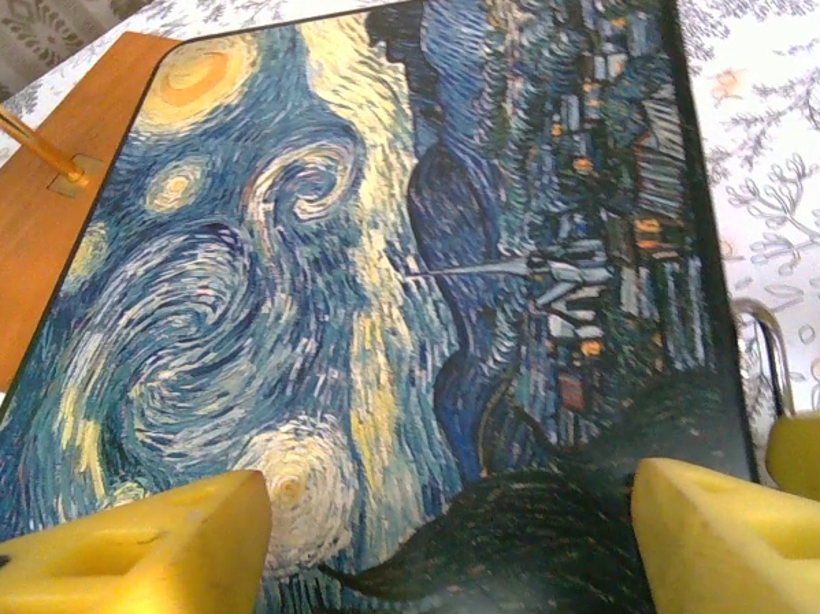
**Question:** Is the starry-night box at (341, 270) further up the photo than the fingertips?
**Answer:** yes

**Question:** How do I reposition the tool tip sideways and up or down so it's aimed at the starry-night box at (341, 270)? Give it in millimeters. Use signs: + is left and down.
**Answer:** 27, -20

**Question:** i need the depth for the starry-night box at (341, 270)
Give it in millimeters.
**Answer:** 132

